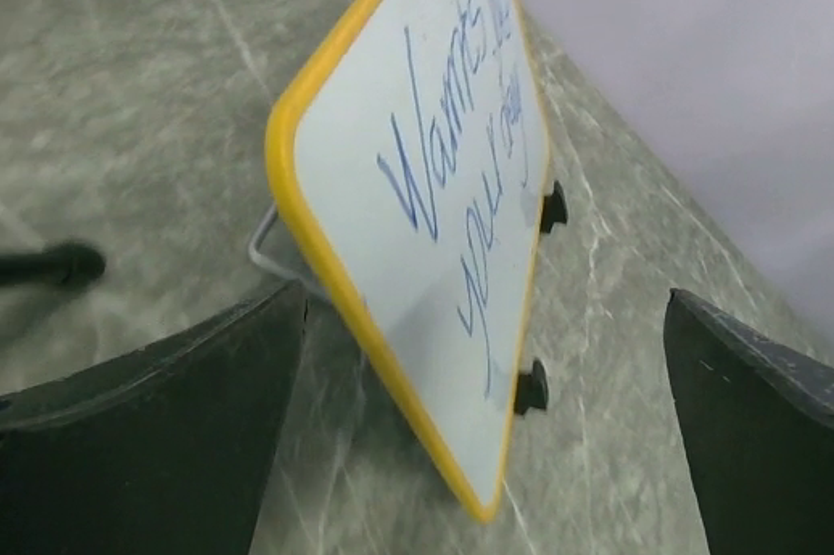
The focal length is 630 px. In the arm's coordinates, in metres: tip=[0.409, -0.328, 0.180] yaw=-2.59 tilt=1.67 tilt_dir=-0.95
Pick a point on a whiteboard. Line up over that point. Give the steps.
Whiteboard: pixel (406, 142)
Going straight down, the gripper lands at: (254, 518)
Offset right in the image ≈ -0.017 m, ignoring height (the point only appears right of the landing spot because of the viewpoint)
Offset up in the image ≈ 0.085 m
Image right, in the arm's axes = (cos(yaw), sin(yaw)) = (cos(-2.59), sin(-2.59)) = (-0.852, -0.524)
Image up, in the arm's axes = (-sin(yaw), cos(yaw)) = (0.524, -0.852)
Move = offset right × image right + offset up × image up = -0.017 × (-0.852, -0.524) + 0.085 × (0.524, -0.852) = (0.059, -0.064) m
Goal = tip + move = (0.409, -0.328) + (0.059, -0.064) = (0.468, -0.392) m
Length of the move = √(0.059² + (-0.064)²) = 0.087 m
Lined up to begin with (within 0.02 m)? 0.087 ≥ 0.02, so no
